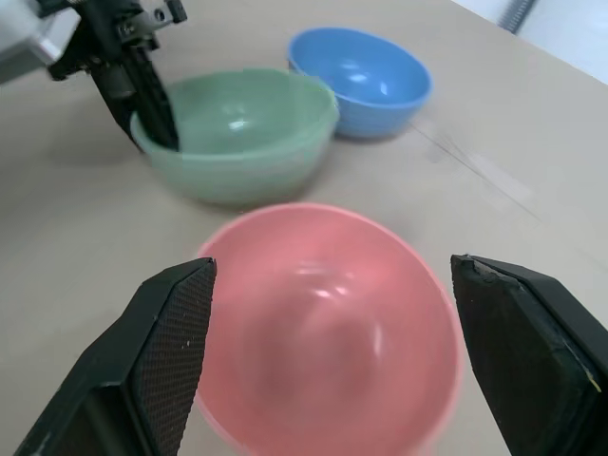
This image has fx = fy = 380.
[INFO] pixel column 510, row 285 camera depth: 2.9 inches
[INFO] pixel of the pink bowl: column 328, row 332
[INFO] point-to-point distance pixel column 503, row 409–pixel column 276, row 302: 6.4 inches
